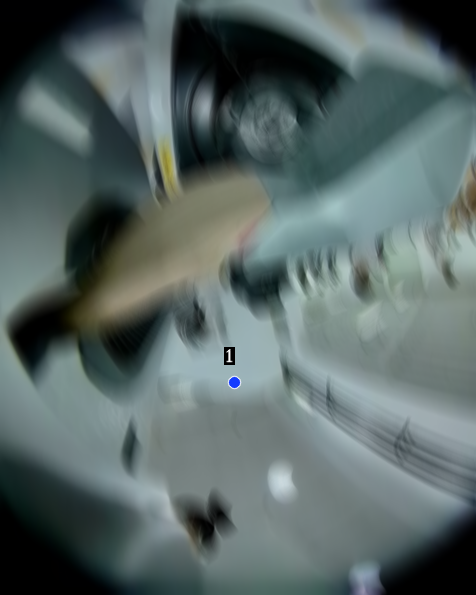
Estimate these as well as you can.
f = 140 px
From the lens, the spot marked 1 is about 10 feet away.
